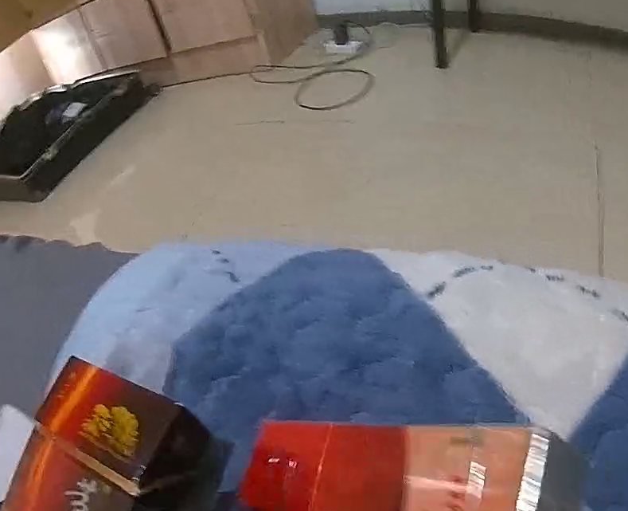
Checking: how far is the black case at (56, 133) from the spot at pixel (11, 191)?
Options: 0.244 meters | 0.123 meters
0.244 meters
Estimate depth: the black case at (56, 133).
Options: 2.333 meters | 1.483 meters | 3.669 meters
1.483 meters
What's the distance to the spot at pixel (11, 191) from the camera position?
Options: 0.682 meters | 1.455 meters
1.455 meters
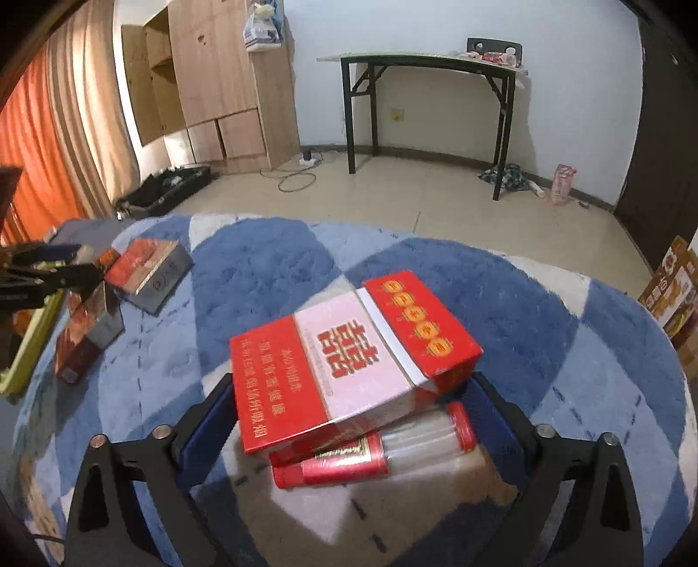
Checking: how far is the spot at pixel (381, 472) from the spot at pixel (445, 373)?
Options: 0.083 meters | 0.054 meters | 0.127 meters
0.054 meters
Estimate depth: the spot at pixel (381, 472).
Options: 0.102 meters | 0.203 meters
0.102 meters
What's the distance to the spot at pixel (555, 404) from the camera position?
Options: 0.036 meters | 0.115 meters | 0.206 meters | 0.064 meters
0.115 meters
